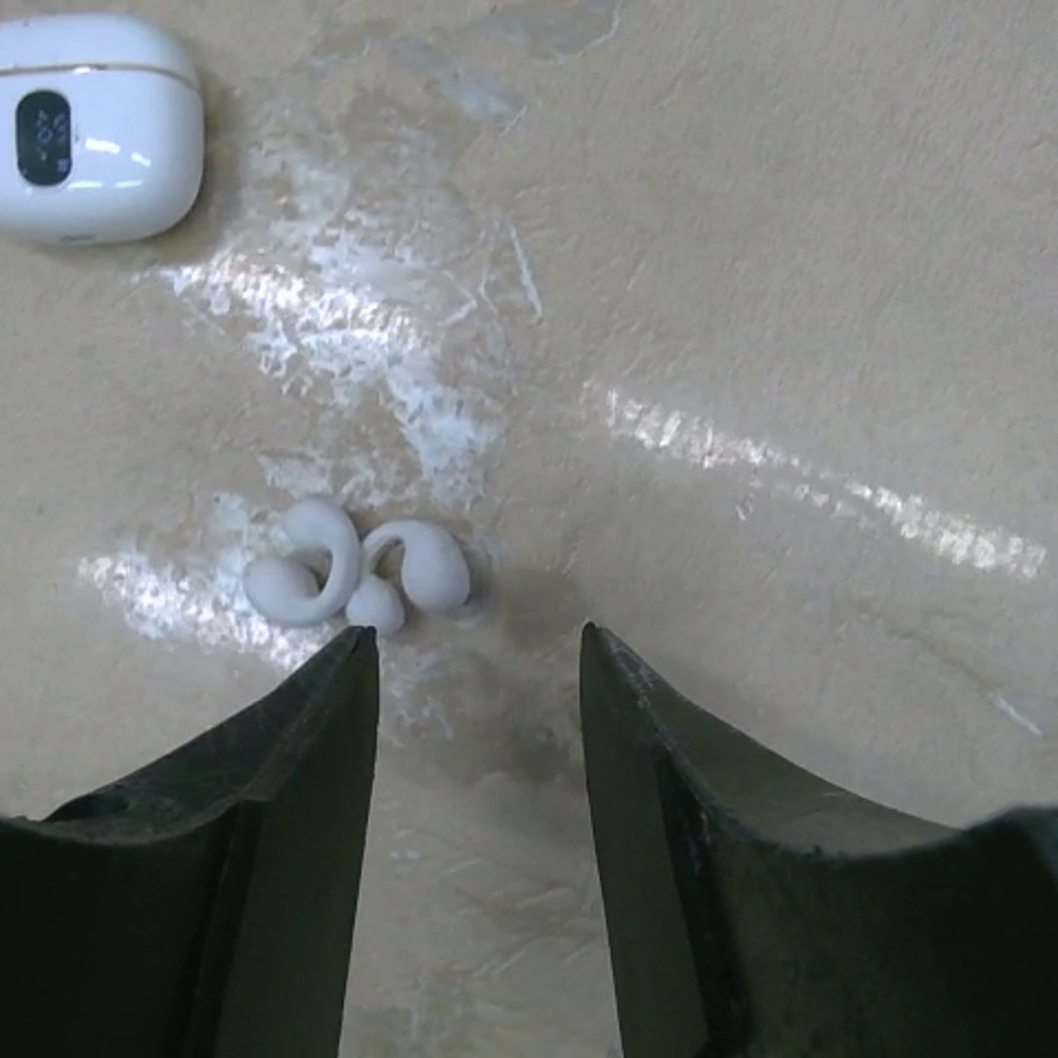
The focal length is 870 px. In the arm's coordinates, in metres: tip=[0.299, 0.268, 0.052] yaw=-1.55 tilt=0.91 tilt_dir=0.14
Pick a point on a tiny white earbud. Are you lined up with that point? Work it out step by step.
Tiny white earbud: pixel (283, 594)
Spot straight below the gripper: (506, 630)
Offset right in the picture ≈ -0.044 m
Offset up in the picture ≈ 0.008 m
Picture right, in the arm's axes = (cos(yaw), sin(yaw)) = (cos(-1.55), sin(-1.55)) = (0.021, -1.000)
Picture up, in the arm's axes = (-sin(yaw), cos(yaw)) = (1.000, 0.021)
Move = offset right × picture right + offset up × picture up = -0.044 × (0.021, -1.000) + 0.008 × (1.000, 0.021) = (0.007, 0.044) m
Target = tip + move = (0.299, 0.268) + (0.007, 0.044) = (0.306, 0.312) m
Distance to move = √(0.007² + 0.044²) = 0.045 m
Lined up (within 0.02 m)? 0.045 ≥ 0.02, so no
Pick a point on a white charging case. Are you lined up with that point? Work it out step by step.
White charging case: pixel (73, 109)
Spot straight below the gripper: (506, 630)
Offset right in the picture ≈ -0.083 m
Offset up in the picture ≈ 0.105 m
Picture right, in the arm's axes = (cos(yaw), sin(yaw)) = (cos(-1.55), sin(-1.55)) = (0.021, -1.000)
Picture up, in the arm's axes = (-sin(yaw), cos(yaw)) = (1.000, 0.021)
Move = offset right × picture right + offset up × picture up = -0.083 × (0.021, -1.000) + 0.105 × (1.000, 0.021) = (0.103, 0.085) m
Target = tip + move = (0.299, 0.268) + (0.103, 0.085) = (0.402, 0.353) m
Distance to move = √(0.103² + 0.085²) = 0.134 m
Lined up (within 0.02 m)? 0.134 ≥ 0.02, so no
